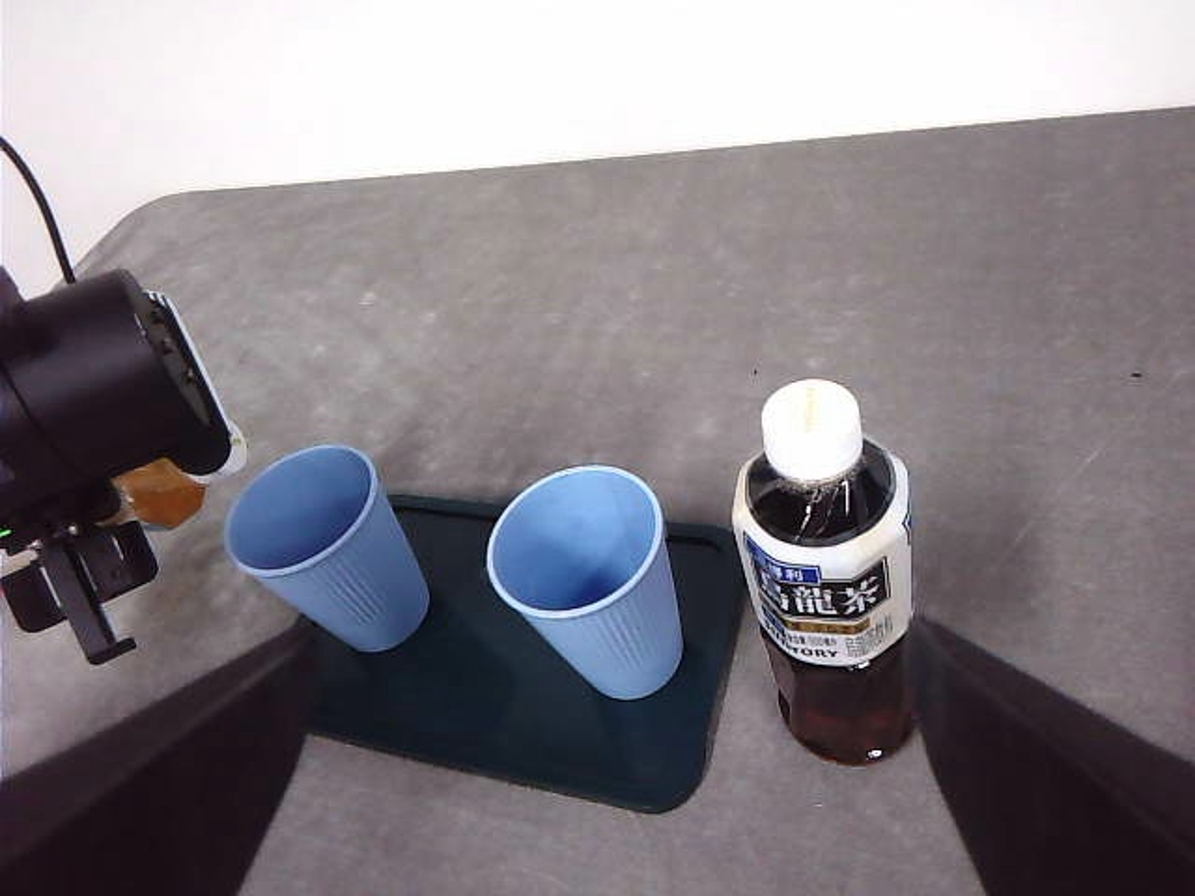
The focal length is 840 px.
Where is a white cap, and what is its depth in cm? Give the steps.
Location: (811, 415)
Endpoints: (812, 379), (812, 480)
Span in pixels = 480 - 379 = 101 px
True span ≈ 3.2 cm
Distance from the camera = focal length * true span / span in pixels = 840 * 3.2 / 101 = 26.6 cm
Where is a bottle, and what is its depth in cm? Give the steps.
Location: (824, 536)
Endpoints: (745, 574), (909, 570)
Span in pixels = sqrt((909 - 745)^2 + (574 - 570)^2) = 164 px
True span ≈ 5.6 cm
Distance from the camera = focal length * true span / span in pixels = 840 * 5.6 / 164 = 28.7 cm
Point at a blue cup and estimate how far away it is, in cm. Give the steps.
Location: (312, 531)
Endpoints: (257, 478), (429, 604)
Span in pixels = sqrt((429 - 257)^2 + (604 - 478)^2) = 213 px
True span ≈ 11.9 cm
Distance from the camera = focal length * true span / span in pixels = 840 * 11.9 / 213 = 46.9 cm
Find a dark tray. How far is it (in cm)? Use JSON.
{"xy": [471, 695], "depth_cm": 45.4}
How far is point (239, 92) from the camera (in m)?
0.83
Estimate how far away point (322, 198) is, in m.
0.87
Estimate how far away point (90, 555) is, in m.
0.36
